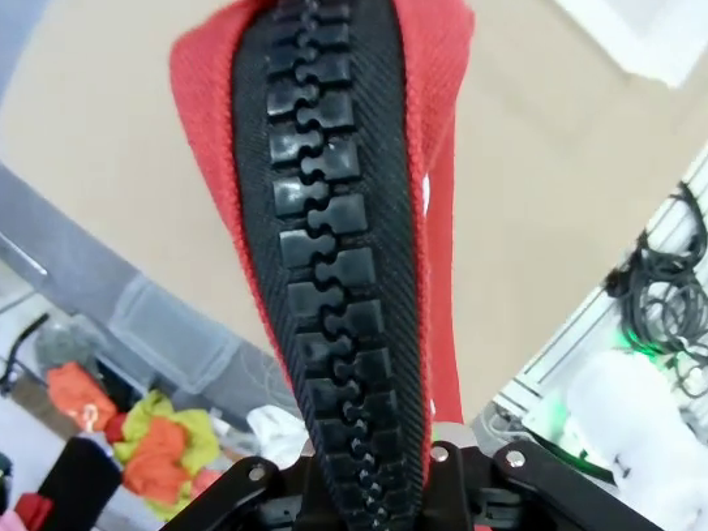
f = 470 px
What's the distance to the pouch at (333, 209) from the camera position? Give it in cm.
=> 6.6
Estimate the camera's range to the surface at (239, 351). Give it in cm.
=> 150.4
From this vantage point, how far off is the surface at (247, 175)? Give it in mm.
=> 70
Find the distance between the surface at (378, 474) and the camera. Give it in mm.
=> 79
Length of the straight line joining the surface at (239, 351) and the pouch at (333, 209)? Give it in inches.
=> 59.6
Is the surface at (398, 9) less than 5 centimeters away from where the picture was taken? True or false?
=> False.
